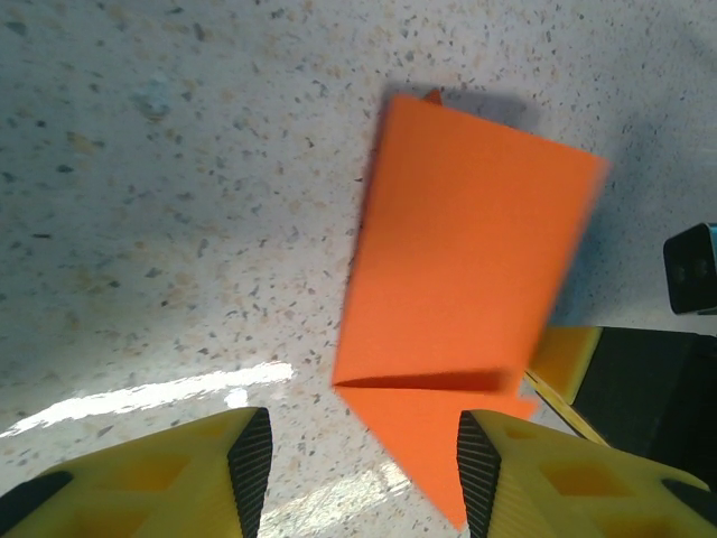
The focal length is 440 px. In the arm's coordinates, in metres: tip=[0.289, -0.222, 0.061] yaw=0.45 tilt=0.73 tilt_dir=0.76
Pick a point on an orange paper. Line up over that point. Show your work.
Orange paper: pixel (478, 206)
Spot straight below the gripper: (255, 347)
Error right in the image ≈ 0.087 m
Error up in the image ≈ 0.037 m
Image right, in the arm's axes = (cos(yaw), sin(yaw)) = (cos(0.45), sin(0.45)) = (0.900, 0.435)
Image up, in the arm's axes = (-sin(yaw), cos(yaw)) = (-0.435, 0.900)
Move = error right · image right + error up · image up = 0.087 · (0.900, 0.435) + 0.037 · (-0.435, 0.900) = (0.062, 0.071) m
New position = tip + move = (0.289, -0.222) + (0.062, 0.071) = (0.351, -0.151) m
Distance to move = √(0.062² + 0.071²) = 0.094 m
Lined up before moving (within 0.02 m)? 0.094 ≥ 0.02, so no
